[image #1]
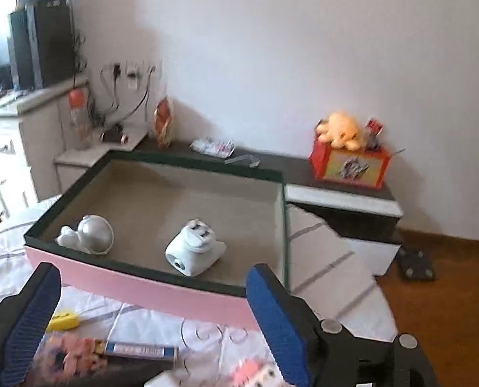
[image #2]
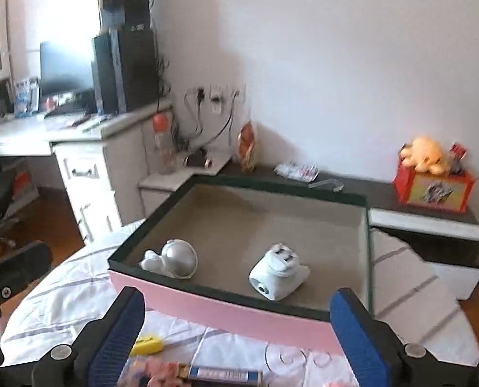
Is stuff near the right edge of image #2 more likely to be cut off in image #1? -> No
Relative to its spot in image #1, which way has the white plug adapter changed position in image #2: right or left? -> Right
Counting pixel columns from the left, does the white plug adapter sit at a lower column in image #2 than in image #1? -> No
